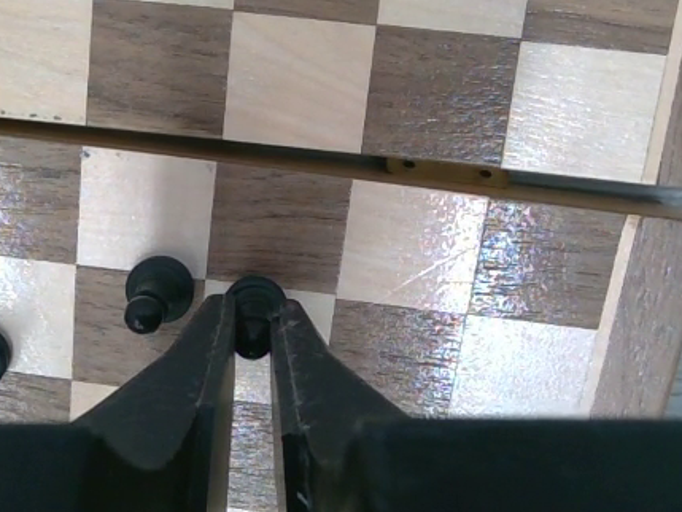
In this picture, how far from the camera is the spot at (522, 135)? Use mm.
153 mm
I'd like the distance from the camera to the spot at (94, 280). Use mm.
157 mm
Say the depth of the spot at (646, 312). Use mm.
167 mm
